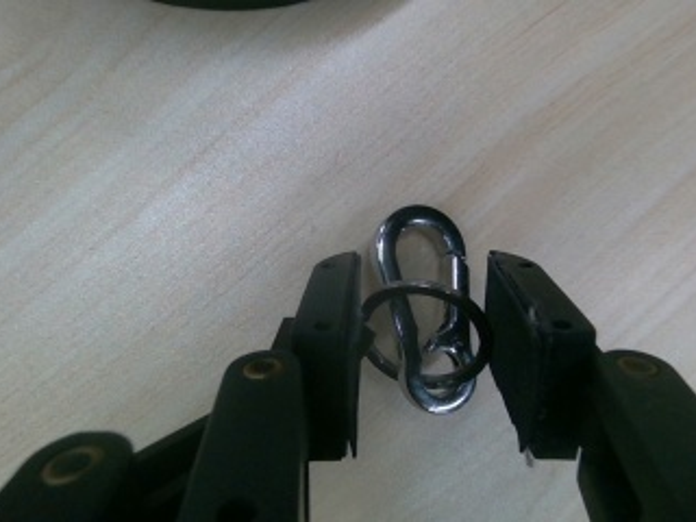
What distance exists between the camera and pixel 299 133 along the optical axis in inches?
4.48

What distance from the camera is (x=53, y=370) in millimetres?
115

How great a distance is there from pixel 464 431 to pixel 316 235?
0.065 m

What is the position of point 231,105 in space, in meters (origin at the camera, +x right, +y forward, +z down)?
(-0.027, 0.112, -0.036)

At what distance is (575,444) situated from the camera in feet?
0.248

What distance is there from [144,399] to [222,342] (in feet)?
0.076

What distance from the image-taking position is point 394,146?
0.380 ft

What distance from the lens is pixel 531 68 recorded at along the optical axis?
0.116 meters

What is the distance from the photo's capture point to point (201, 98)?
0.112 m

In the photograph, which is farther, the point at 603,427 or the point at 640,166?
the point at 640,166

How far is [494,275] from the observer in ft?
0.298

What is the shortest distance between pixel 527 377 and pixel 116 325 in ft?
0.305

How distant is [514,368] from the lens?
8.3cm

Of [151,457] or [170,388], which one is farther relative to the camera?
[170,388]

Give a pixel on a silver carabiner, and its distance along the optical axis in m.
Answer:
(418, 312), 0.100 m

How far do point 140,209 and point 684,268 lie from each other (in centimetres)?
14.2

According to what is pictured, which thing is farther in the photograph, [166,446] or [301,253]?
[301,253]

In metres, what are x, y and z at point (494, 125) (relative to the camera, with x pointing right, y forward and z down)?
(0.037, 0.117, -0.034)
